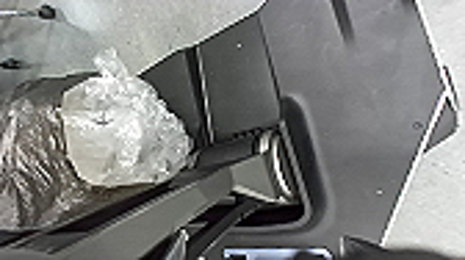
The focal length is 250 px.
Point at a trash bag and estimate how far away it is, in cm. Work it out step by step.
Pixel: (128, 139)
Edges: (77, 174), (157, 94)
Apparent span = √((157 - 77)² + (174 - 94)²) = 113 px
Actual span ≈ 16.5 cm
Depth = focal length · actual span / apparent span = 250 · 16.5 / 113 = 36.5 cm
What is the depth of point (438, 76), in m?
0.34
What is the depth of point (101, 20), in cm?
107.5
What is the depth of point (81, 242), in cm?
14.6
